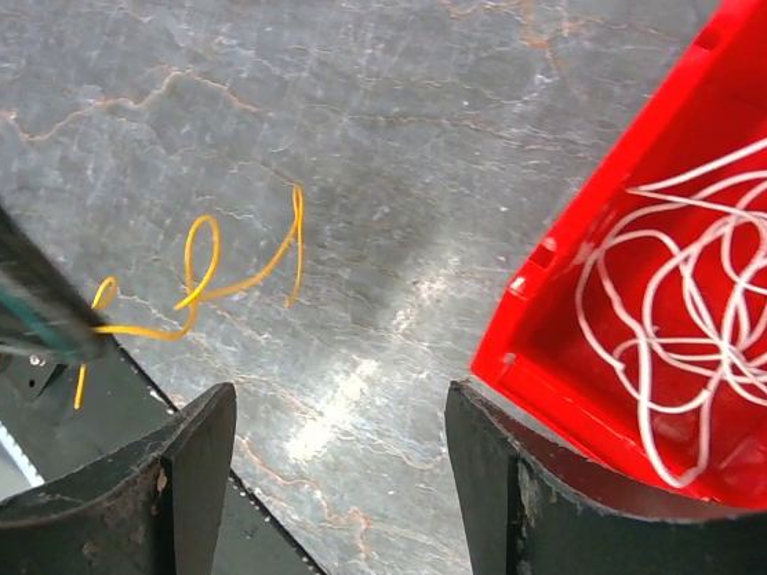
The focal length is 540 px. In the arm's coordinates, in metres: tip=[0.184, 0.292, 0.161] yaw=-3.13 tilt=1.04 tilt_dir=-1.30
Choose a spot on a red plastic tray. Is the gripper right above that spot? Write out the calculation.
Red plastic tray: at (724, 97)
Spot straight below the gripper: (450, 390)
Gap right in the picture ≈ 0.127 m
Gap up in the picture ≈ 0.126 m
Picture right, in the arm's axes = (cos(yaw), sin(yaw)) = (cos(-3.13), sin(-3.13)) = (-1.000, -0.012)
Picture up, in the arm's axes = (-sin(yaw), cos(yaw)) = (0.012, -1.000)
Move = gap right × picture right + gap up × picture up = 0.127 × (-1.000, -0.012) + 0.126 × (0.012, -1.000) = (-0.125, -0.128) m
Target = tip + move = (0.184, 0.292) + (-0.125, -0.128) = (0.059, 0.164) m
Distance to move = √((-0.125)² + (-0.128)²) = 0.179 m
Lined up (within 0.02 m)? 0.179 ≥ 0.02, so no
